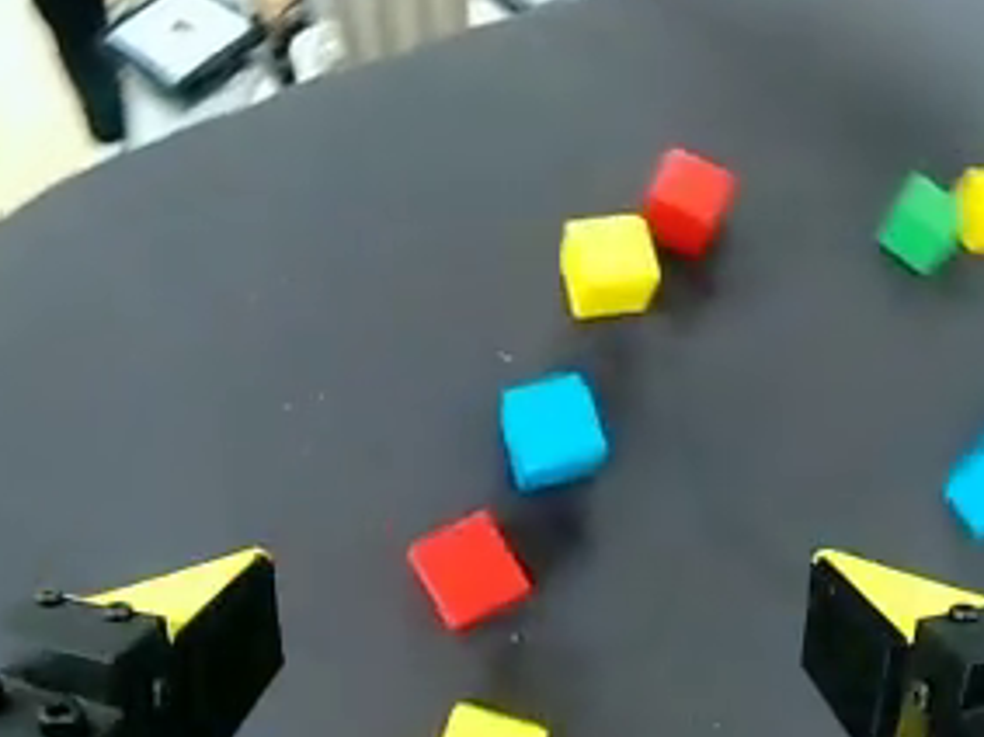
Which way, right or left in the camera view, would the blue cube located at <551, 418> need to slide to close the horizontal gap with the green cube located at <919, 234>?
[1] left [2] right
-> 2
Is it untrue that the yellow cube located at <610, 269> is not left of the green cube located at <919, 234>?
[1] no [2] yes
-> 2
